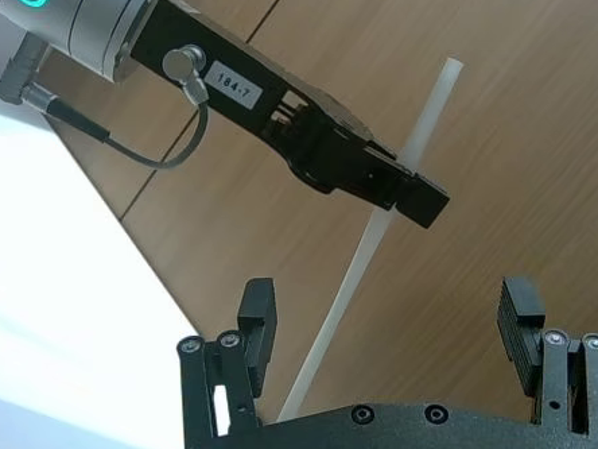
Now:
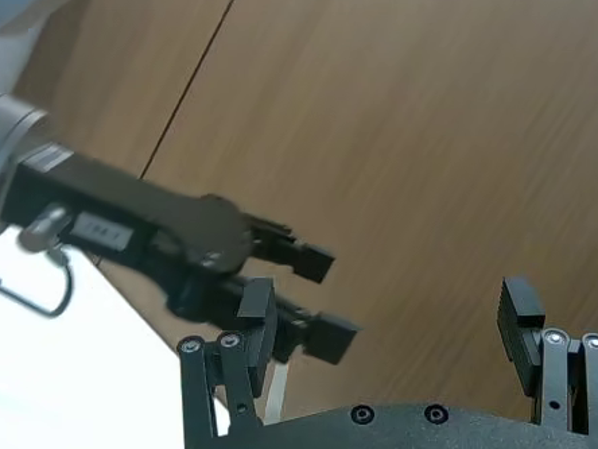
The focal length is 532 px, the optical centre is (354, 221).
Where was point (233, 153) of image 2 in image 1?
hidden
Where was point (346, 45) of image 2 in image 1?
[401, 40]
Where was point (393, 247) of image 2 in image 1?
[421, 246]
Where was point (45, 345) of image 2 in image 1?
[68, 289]
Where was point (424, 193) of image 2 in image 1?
[460, 197]
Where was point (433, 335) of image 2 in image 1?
[448, 338]
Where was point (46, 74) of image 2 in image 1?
hidden
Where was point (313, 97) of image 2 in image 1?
[359, 87]
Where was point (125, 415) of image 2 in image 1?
[138, 369]
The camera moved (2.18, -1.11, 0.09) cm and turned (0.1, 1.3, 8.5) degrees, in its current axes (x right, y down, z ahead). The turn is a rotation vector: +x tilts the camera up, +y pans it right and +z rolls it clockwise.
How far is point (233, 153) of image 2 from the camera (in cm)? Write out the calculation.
Match in image 1: hidden, so can't triangulate
Estimated depth ~ 86.0 cm
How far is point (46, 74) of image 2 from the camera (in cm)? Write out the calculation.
Match in image 1: hidden, so can't triangulate
Estimated depth ~ 154.2 cm
